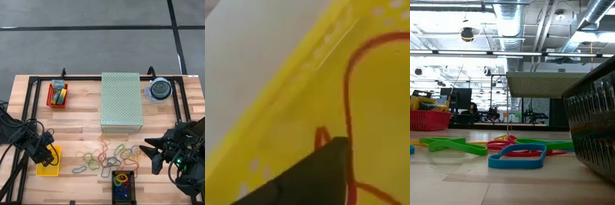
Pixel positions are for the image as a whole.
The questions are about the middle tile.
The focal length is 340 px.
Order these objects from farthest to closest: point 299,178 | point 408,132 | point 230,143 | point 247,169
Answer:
point 408,132 → point 247,169 → point 230,143 → point 299,178

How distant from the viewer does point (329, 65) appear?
176mm

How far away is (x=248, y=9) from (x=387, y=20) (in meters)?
0.067

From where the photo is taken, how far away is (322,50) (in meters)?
0.174

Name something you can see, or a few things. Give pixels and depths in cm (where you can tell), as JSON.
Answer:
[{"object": "red rubber band", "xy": [409, 124]}, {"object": "yellow basket", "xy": [393, 108], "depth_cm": 18.3}]

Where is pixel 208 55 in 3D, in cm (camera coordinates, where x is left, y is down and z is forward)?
(4.6, -2.3, 17.7)

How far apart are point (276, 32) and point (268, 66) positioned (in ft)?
0.057

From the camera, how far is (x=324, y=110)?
18.1 cm

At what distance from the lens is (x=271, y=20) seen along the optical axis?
175mm

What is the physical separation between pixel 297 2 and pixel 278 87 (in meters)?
0.067

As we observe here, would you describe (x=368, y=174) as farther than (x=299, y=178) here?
Yes

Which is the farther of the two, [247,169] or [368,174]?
[368,174]

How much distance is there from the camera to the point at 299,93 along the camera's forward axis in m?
0.179

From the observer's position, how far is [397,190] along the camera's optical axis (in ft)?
0.630

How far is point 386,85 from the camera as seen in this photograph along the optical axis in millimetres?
180

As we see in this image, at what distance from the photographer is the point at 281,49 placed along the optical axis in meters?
0.178

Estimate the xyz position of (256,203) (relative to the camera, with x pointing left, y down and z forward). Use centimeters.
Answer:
(0.9, 1.9, 6.8)
